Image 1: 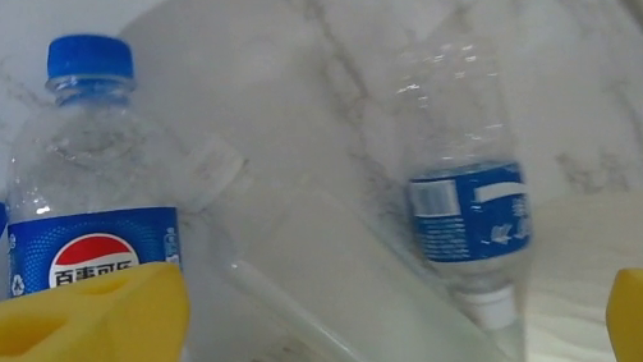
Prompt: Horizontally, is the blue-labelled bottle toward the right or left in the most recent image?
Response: Right.

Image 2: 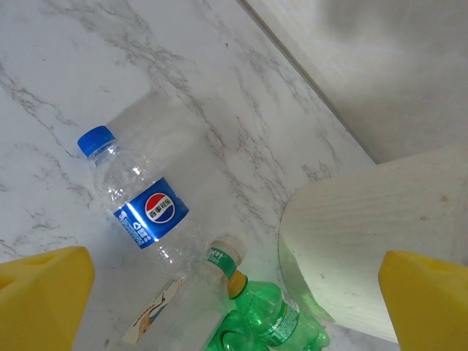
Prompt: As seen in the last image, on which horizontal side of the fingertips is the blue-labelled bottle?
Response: Left.

